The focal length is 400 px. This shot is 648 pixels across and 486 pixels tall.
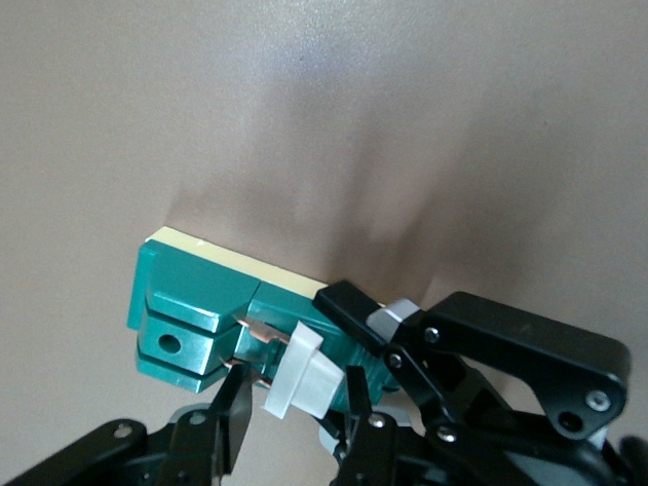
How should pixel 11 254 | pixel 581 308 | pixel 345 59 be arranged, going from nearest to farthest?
pixel 345 59 < pixel 581 308 < pixel 11 254

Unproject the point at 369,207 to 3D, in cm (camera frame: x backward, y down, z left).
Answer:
(-16.9, -1.5, -1.9)

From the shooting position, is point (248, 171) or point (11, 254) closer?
point (248, 171)

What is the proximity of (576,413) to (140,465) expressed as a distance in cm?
11.9

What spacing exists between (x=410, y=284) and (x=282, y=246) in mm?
60

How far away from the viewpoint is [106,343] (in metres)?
0.210

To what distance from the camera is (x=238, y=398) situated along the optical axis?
0.142 m

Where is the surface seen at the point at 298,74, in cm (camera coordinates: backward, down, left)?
(-15.4, -6.5, 1.0)

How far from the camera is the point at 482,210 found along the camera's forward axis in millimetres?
164

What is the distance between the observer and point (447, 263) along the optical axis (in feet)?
0.572

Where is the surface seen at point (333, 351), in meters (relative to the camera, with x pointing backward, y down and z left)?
(-0.163, 0.045, -0.004)

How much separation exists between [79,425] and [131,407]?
40 mm

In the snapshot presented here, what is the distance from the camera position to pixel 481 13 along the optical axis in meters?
0.140

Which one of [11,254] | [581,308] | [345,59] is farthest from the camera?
[11,254]

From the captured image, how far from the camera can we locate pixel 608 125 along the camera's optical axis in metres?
0.148

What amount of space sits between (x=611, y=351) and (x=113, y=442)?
0.456 ft

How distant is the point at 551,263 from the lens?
0.554 feet

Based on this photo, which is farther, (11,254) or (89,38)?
(11,254)

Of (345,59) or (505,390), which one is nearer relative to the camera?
(345,59)

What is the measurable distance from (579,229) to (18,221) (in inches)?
9.97

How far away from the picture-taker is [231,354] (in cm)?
16.5

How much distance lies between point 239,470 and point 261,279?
0.135m

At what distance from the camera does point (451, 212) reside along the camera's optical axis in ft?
0.545
